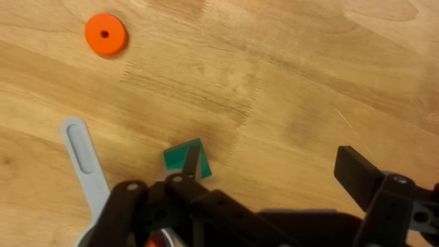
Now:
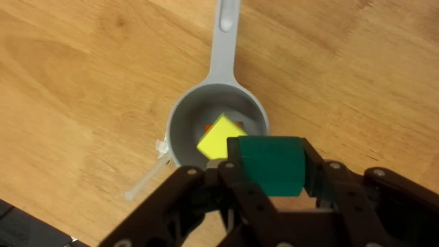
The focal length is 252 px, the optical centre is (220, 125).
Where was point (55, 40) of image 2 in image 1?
out of view
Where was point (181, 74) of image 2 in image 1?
[82, 201]
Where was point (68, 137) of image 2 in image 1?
out of view
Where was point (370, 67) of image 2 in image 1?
[254, 171]
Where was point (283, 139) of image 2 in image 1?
moved
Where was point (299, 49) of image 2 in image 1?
hidden
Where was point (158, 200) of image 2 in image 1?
on the gripper
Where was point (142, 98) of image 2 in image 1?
[42, 231]
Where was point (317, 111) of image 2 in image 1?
hidden
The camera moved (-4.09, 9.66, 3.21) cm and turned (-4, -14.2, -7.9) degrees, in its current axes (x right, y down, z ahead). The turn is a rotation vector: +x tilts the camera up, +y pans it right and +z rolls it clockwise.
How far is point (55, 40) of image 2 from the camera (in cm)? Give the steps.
In image 1: out of view, so can't triangulate
Depth ≈ 27.1 cm
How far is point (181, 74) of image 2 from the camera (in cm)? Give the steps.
In image 1: (82, 201)
Lens distortion: small
With the camera's turn undone = (82, 201) rotated by (4, 14.2, 7.9) degrees = (149, 162)
Parallax in y = 162 − 74 = 88 px
Pixels from centre = 162 − 125 = 37 px
Depth = (focal length × move down − pixels from centre × move ahead) / parallax = (252 × 9.66 − 37 × 3.21) / 88 = (2434.32 − 118.77) / 88 = 2315.55 / 88 = 26.3 cm
